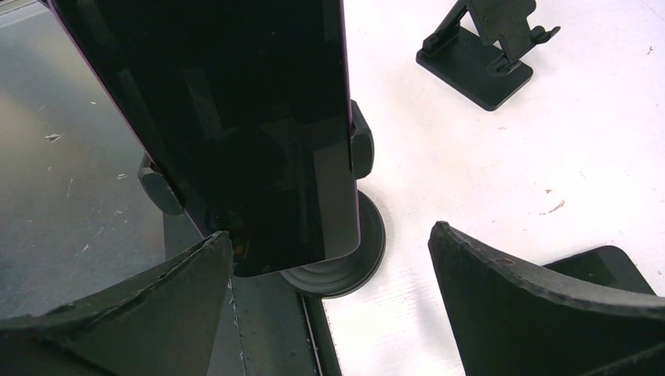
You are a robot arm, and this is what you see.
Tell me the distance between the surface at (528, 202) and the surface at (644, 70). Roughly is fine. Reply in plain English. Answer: The real-world distance between the surface at (528, 202) and the surface at (644, 70) is approximately 20 centimeters.
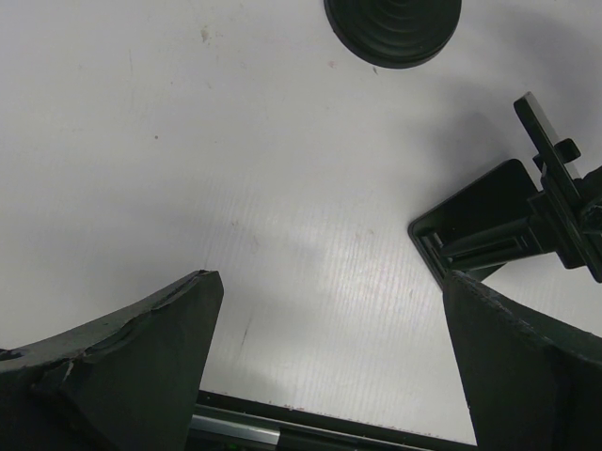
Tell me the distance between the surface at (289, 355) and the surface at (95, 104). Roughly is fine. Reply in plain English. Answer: The real-world distance between the surface at (289, 355) and the surface at (95, 104) is approximately 23 centimeters.
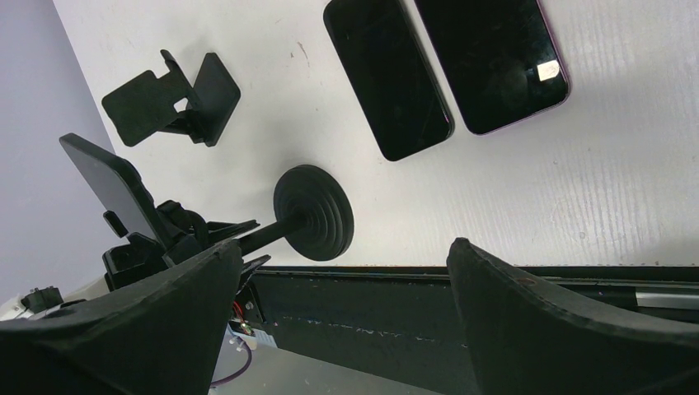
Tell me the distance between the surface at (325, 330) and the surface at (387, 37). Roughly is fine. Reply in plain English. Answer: The real-world distance between the surface at (325, 330) and the surface at (387, 37) is approximately 36 centimeters.
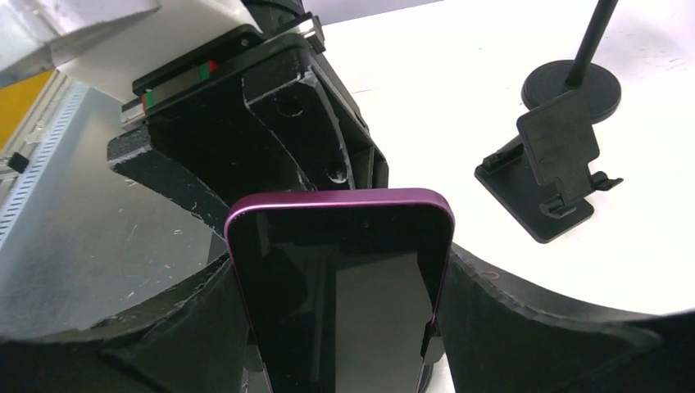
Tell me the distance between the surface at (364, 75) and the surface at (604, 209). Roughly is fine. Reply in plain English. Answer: The real-world distance between the surface at (364, 75) and the surface at (604, 209) is approximately 37 centimeters.
